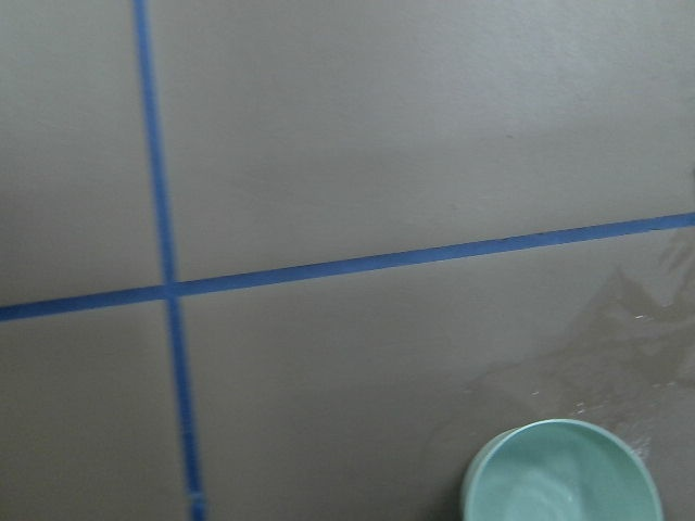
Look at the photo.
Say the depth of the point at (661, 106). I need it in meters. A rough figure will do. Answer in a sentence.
The camera sees the point at (661, 106) at a depth of 0.38 m.
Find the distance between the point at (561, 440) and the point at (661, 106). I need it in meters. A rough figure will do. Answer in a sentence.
The Euclidean distance from the point at (561, 440) to the point at (661, 106) measures 0.26 m.
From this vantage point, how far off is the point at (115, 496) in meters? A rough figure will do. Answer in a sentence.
Along the camera's viewing axis, the point at (115, 496) is 0.30 m out.
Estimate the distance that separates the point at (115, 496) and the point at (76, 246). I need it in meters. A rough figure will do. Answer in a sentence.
distance from the point at (115, 496) to the point at (76, 246) is roughly 0.15 m
